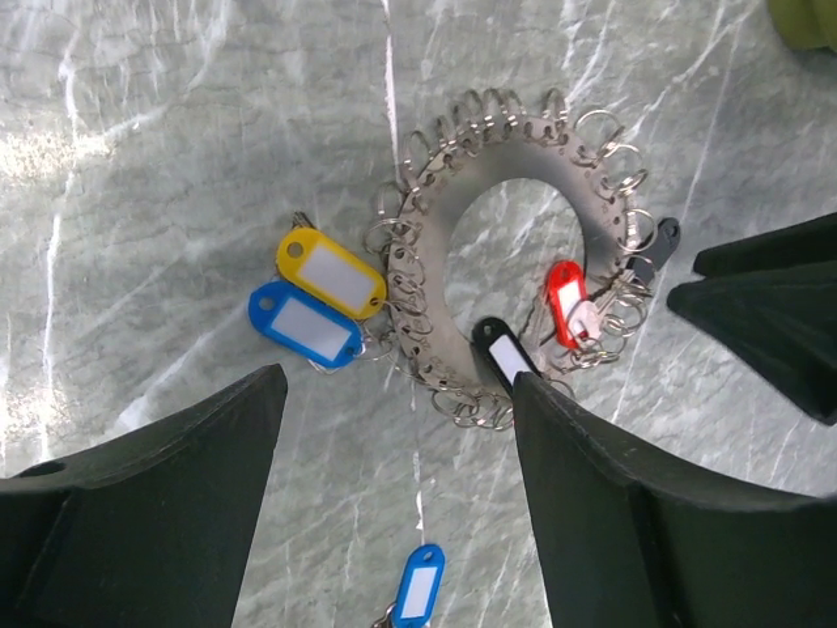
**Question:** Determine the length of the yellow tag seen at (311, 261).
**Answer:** 48 mm

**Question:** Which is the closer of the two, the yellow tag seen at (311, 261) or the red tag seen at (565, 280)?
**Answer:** The yellow tag

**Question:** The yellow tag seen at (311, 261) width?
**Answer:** 22 mm

